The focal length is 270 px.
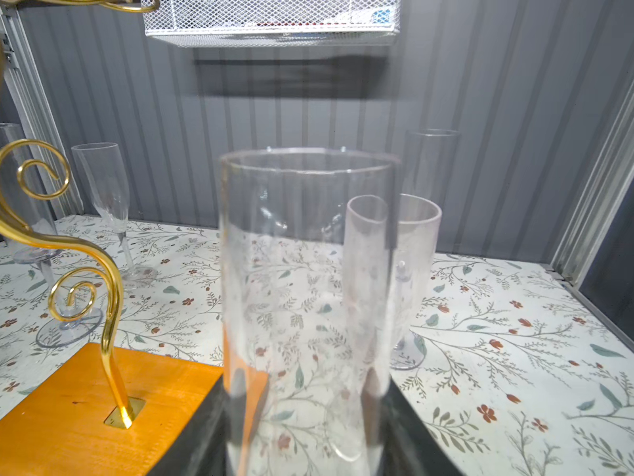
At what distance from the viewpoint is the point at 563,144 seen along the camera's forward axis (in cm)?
48.5

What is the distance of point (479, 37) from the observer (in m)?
0.44

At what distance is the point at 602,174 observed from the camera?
1.578 ft

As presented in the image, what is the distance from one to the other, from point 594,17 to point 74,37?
3.124ft

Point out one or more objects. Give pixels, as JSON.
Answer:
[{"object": "wine glass", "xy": [306, 268]}]

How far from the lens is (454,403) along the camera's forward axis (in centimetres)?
28.8

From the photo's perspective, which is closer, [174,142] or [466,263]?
[466,263]

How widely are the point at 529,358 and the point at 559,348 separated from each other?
0.168 ft

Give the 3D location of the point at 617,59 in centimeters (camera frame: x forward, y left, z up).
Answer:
(42.7, -46.3, 25.8)

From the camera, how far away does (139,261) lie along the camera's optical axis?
0.50 meters

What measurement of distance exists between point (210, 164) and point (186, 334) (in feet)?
1.29

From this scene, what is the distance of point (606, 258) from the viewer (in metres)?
0.49

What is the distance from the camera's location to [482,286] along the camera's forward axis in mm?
465

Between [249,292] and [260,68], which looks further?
[260,68]

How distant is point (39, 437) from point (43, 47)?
0.76 meters

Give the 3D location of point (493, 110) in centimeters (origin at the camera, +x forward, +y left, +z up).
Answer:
(48.0, -31.1, 21.2)

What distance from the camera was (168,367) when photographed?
0.930 ft

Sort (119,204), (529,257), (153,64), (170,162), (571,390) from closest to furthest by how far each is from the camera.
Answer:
(571,390) → (119,204) → (153,64) → (529,257) → (170,162)
